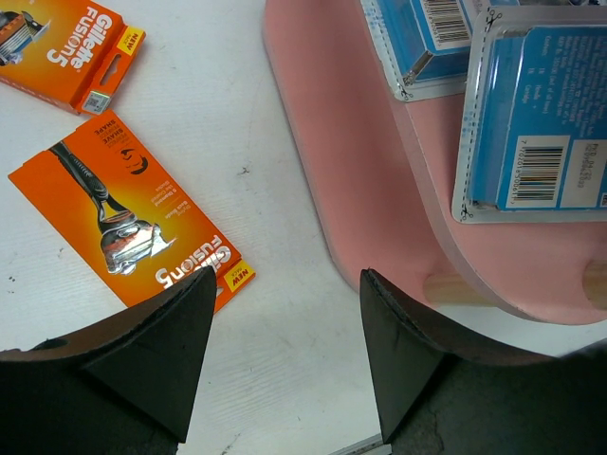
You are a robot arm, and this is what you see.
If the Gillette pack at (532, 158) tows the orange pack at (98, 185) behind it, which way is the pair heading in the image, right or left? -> right
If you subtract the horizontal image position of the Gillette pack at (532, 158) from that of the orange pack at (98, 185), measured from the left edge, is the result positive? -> no
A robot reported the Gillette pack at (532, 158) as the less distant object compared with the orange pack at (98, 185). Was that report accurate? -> yes
